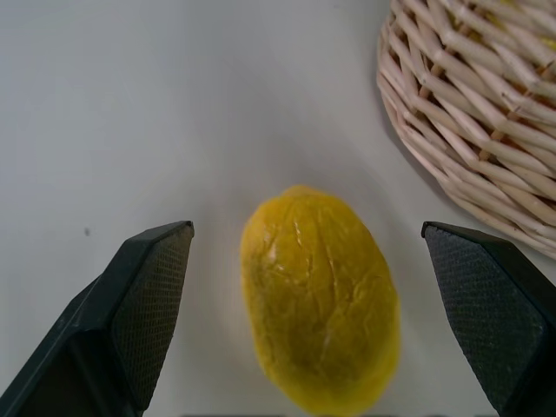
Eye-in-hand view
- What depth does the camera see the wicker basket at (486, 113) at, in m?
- Around 0.120 m.
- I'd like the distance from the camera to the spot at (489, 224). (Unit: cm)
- Around 14.6 cm.
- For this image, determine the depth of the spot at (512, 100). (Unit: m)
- Around 0.110 m.
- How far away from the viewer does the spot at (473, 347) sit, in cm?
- Around 7.7 cm.
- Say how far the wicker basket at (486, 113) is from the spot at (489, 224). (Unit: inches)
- Around 2.0 in.
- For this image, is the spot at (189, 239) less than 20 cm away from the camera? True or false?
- True.
